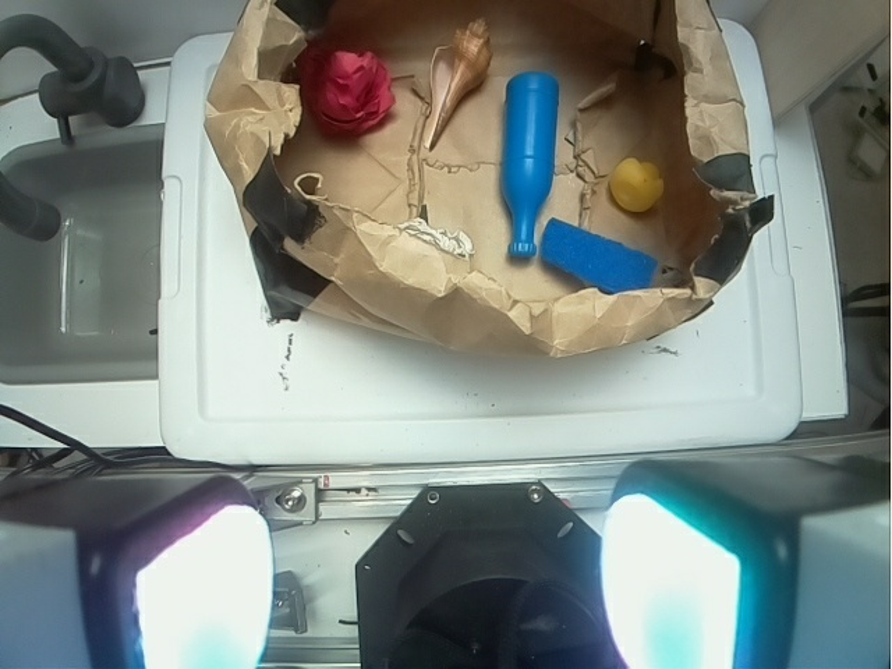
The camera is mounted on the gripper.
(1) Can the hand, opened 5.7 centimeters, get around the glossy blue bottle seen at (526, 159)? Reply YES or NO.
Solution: YES
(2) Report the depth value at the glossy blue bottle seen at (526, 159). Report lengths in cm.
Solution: 29.0 centimeters
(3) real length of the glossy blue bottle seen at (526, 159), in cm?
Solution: 11.7 centimeters
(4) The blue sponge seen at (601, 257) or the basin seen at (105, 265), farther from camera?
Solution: the basin
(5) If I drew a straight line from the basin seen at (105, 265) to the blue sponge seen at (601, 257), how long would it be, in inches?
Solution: 13.7 inches
